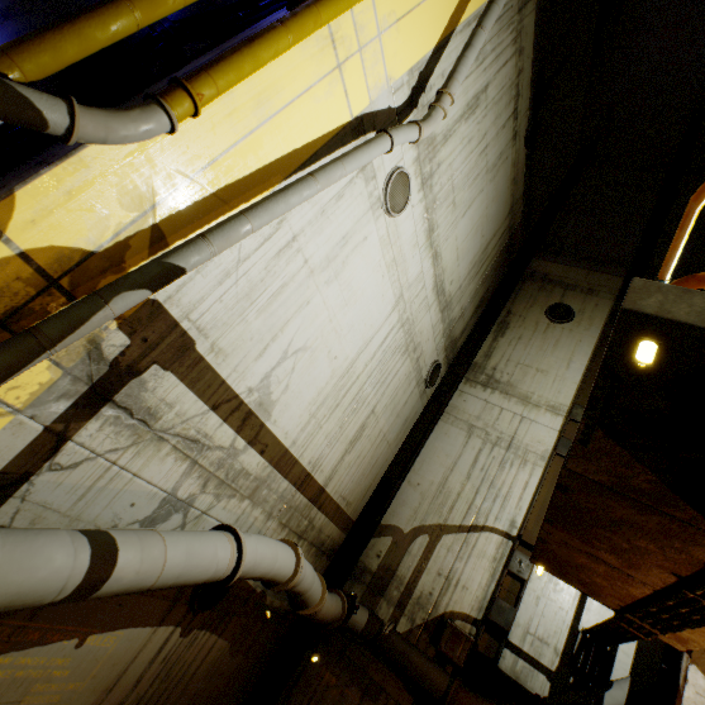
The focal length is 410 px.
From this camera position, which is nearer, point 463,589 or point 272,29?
point 272,29

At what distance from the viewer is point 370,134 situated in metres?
5.76

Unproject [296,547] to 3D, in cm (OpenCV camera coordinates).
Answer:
(-78, 276, 596)

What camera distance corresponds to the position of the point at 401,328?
8.72 metres

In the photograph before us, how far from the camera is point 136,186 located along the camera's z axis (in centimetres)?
357

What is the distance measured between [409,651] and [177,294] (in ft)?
26.0

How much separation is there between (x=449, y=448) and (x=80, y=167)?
989 cm

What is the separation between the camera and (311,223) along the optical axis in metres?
5.45

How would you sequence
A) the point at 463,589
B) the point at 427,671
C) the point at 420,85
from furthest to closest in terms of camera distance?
the point at 463,589 > the point at 427,671 > the point at 420,85

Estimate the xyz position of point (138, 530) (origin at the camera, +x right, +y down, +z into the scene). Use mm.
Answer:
(-1909, 1584, 3774)

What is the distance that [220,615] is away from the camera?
694 centimetres

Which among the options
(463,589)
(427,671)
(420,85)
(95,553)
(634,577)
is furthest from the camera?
(463,589)

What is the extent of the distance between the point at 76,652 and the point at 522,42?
13.1 metres

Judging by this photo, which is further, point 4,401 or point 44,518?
point 44,518

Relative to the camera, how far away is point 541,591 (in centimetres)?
861

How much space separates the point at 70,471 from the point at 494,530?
8.63 m

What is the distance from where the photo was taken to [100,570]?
325 centimetres

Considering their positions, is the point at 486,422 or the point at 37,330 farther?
the point at 486,422

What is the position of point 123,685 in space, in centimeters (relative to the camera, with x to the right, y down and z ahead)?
(-301, 437, 567)

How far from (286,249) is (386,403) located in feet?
16.8

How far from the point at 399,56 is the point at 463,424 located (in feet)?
28.5

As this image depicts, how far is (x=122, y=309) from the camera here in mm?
3366

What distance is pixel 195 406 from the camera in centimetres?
497
